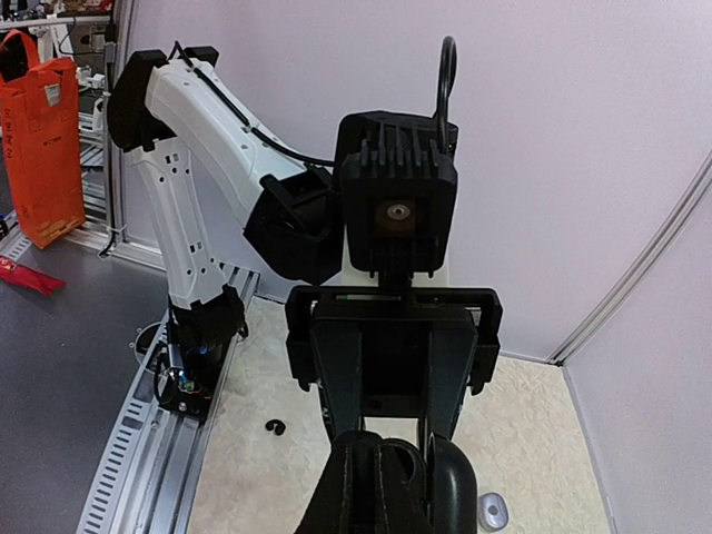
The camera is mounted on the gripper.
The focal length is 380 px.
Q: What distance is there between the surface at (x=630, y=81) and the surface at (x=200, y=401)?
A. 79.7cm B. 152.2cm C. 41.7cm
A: A. 79.7cm
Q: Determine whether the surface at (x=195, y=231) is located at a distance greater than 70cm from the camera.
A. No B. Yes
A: A. No
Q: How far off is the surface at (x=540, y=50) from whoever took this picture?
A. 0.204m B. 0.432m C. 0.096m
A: B. 0.432m
